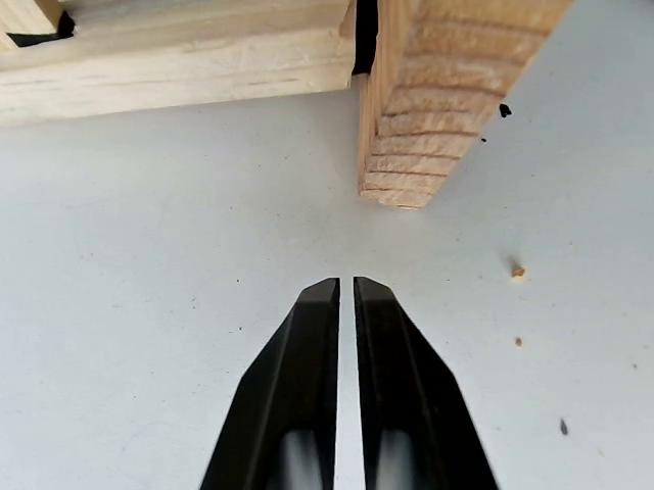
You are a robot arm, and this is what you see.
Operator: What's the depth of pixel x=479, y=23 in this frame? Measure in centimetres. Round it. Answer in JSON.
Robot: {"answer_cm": 6}
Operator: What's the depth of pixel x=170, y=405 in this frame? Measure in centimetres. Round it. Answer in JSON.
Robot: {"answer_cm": 11}
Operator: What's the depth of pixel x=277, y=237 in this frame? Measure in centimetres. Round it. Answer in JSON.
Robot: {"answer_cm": 12}
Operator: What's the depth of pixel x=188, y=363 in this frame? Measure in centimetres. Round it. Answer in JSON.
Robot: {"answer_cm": 11}
